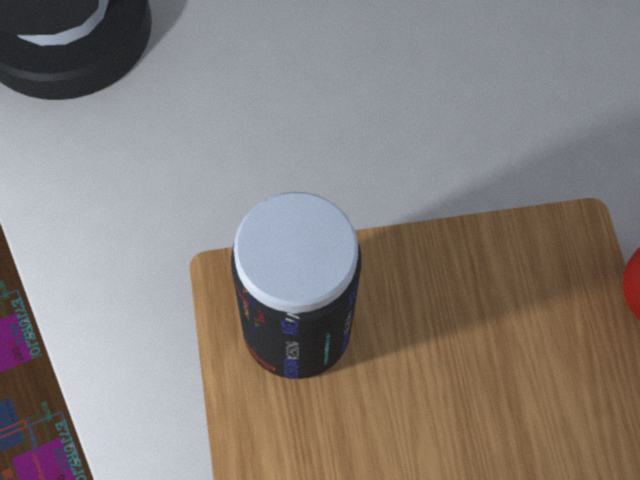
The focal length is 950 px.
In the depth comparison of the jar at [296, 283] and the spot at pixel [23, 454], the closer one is the jar at [296, 283].
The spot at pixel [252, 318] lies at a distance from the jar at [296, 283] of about 2 inches.
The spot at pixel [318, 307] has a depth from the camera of 21 inches.
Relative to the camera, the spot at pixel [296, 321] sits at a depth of 21 inches.
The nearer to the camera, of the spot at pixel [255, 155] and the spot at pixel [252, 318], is the spot at pixel [252, 318].
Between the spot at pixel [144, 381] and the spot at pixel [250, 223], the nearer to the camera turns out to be the spot at pixel [250, 223].
